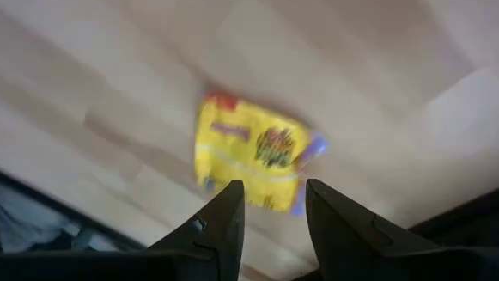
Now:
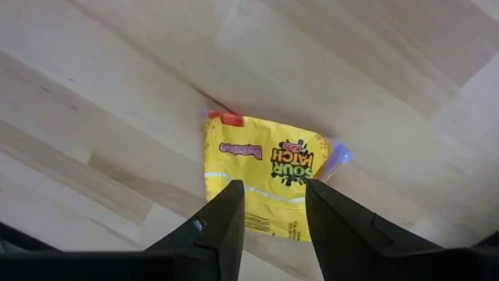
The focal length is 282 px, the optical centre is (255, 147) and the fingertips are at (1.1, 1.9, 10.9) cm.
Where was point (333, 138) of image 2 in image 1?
[313, 129]
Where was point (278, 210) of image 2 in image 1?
[257, 186]
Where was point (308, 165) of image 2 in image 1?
[289, 151]
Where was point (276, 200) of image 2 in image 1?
[257, 177]
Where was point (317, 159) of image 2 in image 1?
[297, 147]
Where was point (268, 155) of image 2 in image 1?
[255, 138]
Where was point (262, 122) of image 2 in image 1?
[253, 110]
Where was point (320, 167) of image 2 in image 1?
[299, 154]
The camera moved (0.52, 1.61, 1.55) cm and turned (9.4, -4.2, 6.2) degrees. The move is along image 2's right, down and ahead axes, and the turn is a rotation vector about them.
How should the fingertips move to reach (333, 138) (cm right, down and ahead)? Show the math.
In image 1: (313, 129)
Lens distortion: small
With the camera's turn undone = (313, 129) rotated by (-9.4, 4.2, -6.2) degrees = (335, 168)
Parallax in y = 168 - 138 = 30 px
Pixels from centre = 168 - 147 = 21 px
Depth = (focal length × move down - pixels from centre × move ahead) / parallax = (282 × 1.61 - 21 × 1.55) / 30 = (454.02 - 32.55) / 30 = 421.47 / 30 = 14.0 cm
Right of the camera = (x - centre x) × depth / focal length = (333 - 255) × 14.0 / 282 = 3.9 cm
Down from the camera = (y - centre y) × depth / focal length = (138 - 147) × 14.0 / 282 = -0.4 cm
Offset = (right, down, depth) - fingertips = (3.9, -0.4, 14.0) - (1.1, 1.9, 10.9) = (2.8, -2.3, 3.1) cm
Would closing now pinch that exact spot? no
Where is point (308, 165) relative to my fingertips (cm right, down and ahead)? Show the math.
In image 1: (289, 151)
Lens distortion: small
With the camera's turn undone = (289, 151) rotated by (-9.4, 4.2, -6.2) degrees = (314, 193)
Parallax in y = 193 - 165 = 28 px
Pixels from centre = 193 - 147 = 46 px
Depth = (focal length × move down - pixels from centre × move ahead) / parallax = (282 × 1.61 - 46 × 1.55) / 28 = (454.02 - 71.3) / 28 = 382.72 / 28 = 13.7 cm
Right of the camera = (x - centre x) × depth / focal length = (308 - 255) × 13.7 / 282 = 2.6 cm
Down from the camera = (y - centre y) × depth / focal length = (165 - 147) × 13.7 / 282 = 0.9 cm
Offset = (right, down, depth) - fingertips = (2.6, 0.9, 13.7) - (1.1, 1.9, 10.9) = (1.5, -1.0, 2.8) cm
Would closing now pinch that exact spot? no
